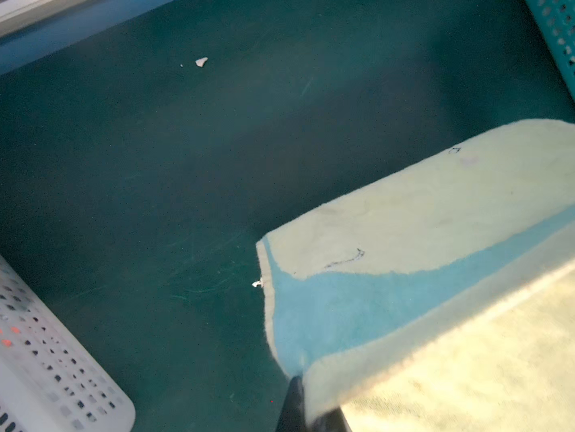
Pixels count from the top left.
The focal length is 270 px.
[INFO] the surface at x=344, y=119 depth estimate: 25.6 centimeters.
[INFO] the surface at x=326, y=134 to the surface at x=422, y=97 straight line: 10.1 centimeters.
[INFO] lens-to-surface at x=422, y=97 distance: 25.6 centimeters.
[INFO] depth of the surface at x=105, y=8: 25.8 centimeters.
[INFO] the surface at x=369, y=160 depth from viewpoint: 25.0 centimeters.
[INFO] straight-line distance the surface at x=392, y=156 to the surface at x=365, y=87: 6.9 centimeters.
